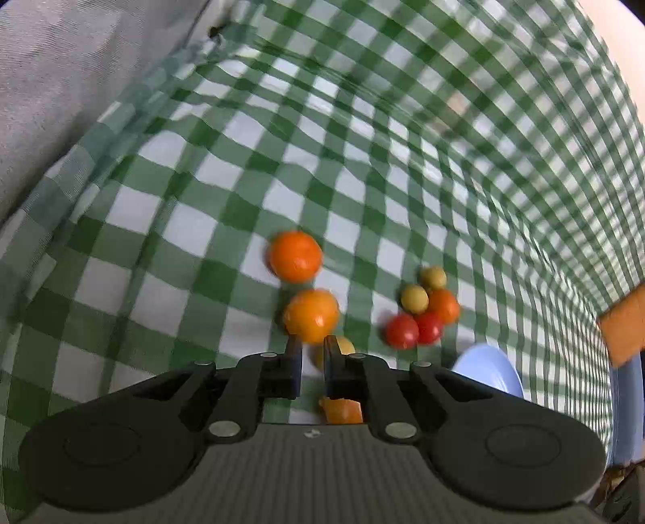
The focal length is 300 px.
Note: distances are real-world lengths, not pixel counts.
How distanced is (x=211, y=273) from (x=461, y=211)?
369 mm

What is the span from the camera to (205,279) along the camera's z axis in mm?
193

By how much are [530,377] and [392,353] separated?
31.7cm

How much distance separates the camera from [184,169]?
0.689 ft

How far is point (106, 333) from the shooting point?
14.4cm

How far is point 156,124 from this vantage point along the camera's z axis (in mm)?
210

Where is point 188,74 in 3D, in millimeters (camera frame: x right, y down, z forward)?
(-132, -204, 246)

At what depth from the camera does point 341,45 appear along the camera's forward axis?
0.329 metres

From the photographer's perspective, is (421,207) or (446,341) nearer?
(446,341)

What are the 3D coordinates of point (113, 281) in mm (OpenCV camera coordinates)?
(-127, 8, 158)

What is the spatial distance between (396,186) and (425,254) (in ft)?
0.290

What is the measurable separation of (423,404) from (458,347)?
10.40 inches

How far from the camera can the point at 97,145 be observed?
0.154m

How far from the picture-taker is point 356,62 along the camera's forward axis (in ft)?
1.145

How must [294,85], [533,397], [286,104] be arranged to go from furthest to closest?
[533,397] > [294,85] > [286,104]

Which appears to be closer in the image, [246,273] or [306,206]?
[246,273]

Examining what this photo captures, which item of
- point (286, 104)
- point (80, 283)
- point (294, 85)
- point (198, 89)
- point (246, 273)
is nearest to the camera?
point (80, 283)

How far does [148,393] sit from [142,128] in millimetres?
222

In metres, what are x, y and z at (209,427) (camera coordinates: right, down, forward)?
(-0.024, 0.036, 0.058)

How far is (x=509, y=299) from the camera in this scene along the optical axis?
0.389 metres

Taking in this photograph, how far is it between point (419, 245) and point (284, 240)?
17.5 centimetres

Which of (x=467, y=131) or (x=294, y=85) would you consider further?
(x=467, y=131)

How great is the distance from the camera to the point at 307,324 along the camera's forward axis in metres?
0.196
